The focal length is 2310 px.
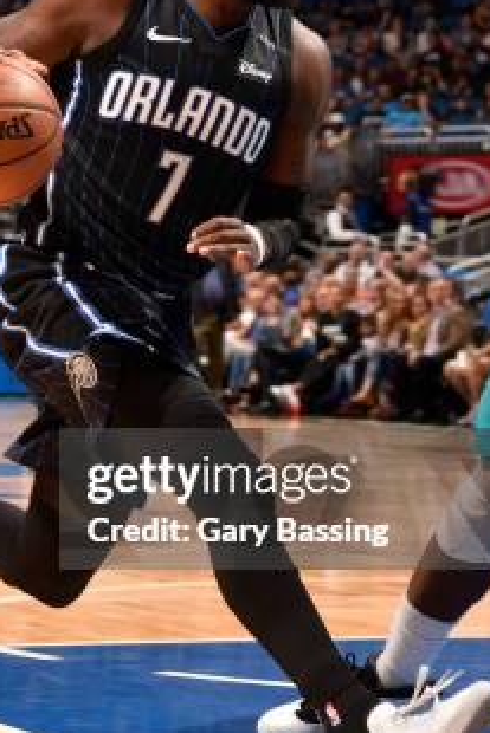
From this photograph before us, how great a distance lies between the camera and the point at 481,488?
16.3ft

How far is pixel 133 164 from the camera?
202 inches

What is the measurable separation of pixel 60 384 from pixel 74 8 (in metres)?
0.85

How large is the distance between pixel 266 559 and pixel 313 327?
16069 millimetres

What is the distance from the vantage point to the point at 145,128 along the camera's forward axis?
201 inches

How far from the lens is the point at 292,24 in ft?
17.7

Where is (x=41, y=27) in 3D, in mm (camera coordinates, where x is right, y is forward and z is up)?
(-452, 5091, 754)

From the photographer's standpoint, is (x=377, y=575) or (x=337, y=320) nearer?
(x=377, y=575)

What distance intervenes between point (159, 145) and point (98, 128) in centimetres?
16

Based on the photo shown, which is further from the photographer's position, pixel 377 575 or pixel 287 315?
pixel 287 315

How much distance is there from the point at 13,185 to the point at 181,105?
0.43 m

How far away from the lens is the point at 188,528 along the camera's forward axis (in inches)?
468

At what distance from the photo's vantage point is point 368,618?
7.94 m

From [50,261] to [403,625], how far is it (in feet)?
3.82

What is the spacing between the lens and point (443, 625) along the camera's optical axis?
17.4 feet

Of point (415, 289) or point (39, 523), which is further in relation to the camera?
point (415, 289)

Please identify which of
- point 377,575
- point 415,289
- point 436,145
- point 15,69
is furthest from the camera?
point 436,145

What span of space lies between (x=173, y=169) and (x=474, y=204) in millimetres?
20485

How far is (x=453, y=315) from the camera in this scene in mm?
18629

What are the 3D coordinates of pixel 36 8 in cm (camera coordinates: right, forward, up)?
(-46, 510, 80)

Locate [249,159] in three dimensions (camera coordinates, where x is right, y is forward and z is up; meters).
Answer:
(0.01, 5.21, 0.47)

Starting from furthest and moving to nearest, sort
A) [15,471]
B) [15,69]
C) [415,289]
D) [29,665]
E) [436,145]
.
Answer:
1. [436,145]
2. [415,289]
3. [15,471]
4. [29,665]
5. [15,69]

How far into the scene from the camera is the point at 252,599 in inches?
190
